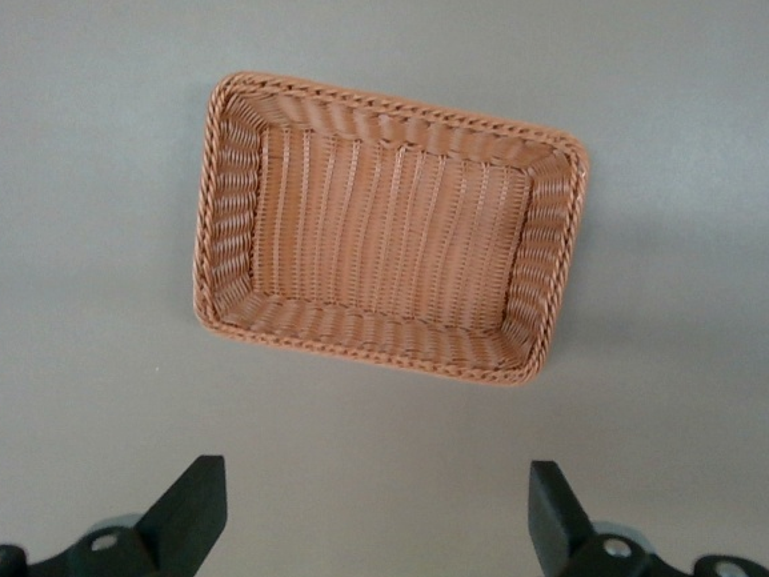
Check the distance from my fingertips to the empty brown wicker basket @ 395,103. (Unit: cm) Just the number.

36.9

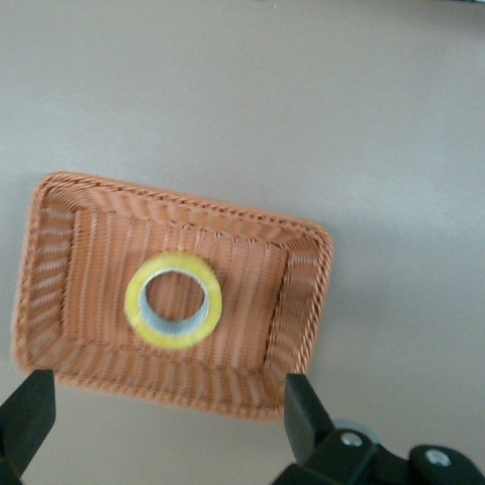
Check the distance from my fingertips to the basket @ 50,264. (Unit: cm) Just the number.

35.2

